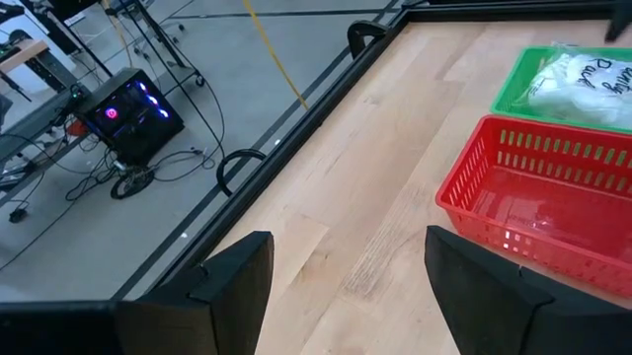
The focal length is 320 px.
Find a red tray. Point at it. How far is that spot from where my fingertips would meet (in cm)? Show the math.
Where the fingertips would meet: pixel (348, 236), depth: about 11.0 cm
Red tray: pixel (534, 195), depth: about 28.6 cm
Ahead = object depth - fingertip depth = 28.6 - 11.0 = 17.6 cm
Right of the fingertips: about 18.5 cm
Down from the fingertips: about -0.5 cm
Total distance = sqrt(ahead^2 + right^2 + down^2) = sqrt(17.6^2 + 18.5^2 + (-0.5)^2) = 25.5 cm
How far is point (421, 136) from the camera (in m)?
0.380
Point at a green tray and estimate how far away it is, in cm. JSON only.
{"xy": [534, 53], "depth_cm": 33.8}
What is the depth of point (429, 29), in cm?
52.9
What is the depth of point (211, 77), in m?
2.767
